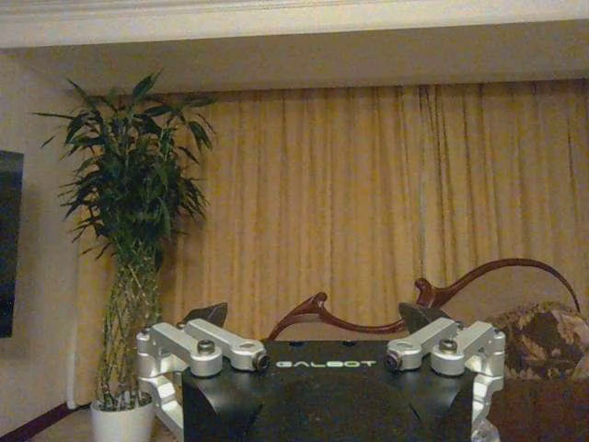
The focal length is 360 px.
Q: checking depth order, pixel [140, 116] or pixel [309, 273] nearer the camera?
A: pixel [140, 116]
Q: Estimate the real-world distance between pixel [95, 283] and pixel [140, 116]. I need it in m.
A: 1.29
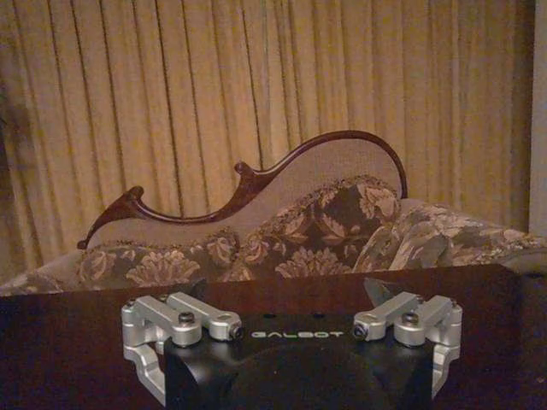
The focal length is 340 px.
Q: checking depth order, pixel [128, 94] or pixel [465, 227] nearer the camera?
A: pixel [465, 227]
Q: Estimate the real-world distance between pixel [407, 52] and pixel [262, 76]. I need it in m.
A: 0.92
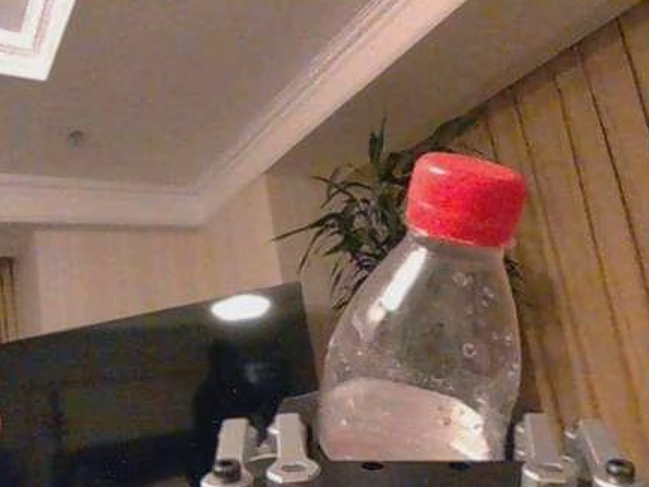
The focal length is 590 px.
Q: checking depth order, pixel [275, 387] or pixel [278, 134] nearer the camera?
A: pixel [275, 387]
Q: Estimate the real-world distance between pixel [278, 134] and pixel [645, 105]. I need it in m.
A: 1.60
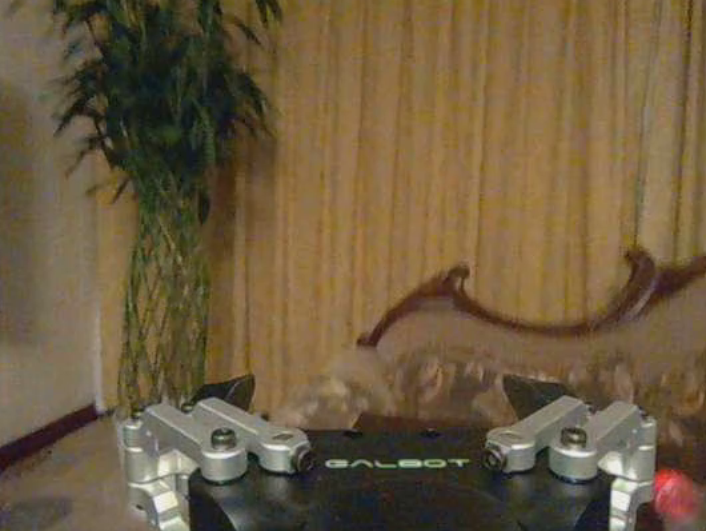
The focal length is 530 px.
Q: checking depth order, pixel [173, 111] or pixel [93, 364] nearer the camera?
A: pixel [173, 111]
Q: Estimate the real-world distance between pixel [173, 111] and pixel [406, 167]. I need it in m.
A: 1.01
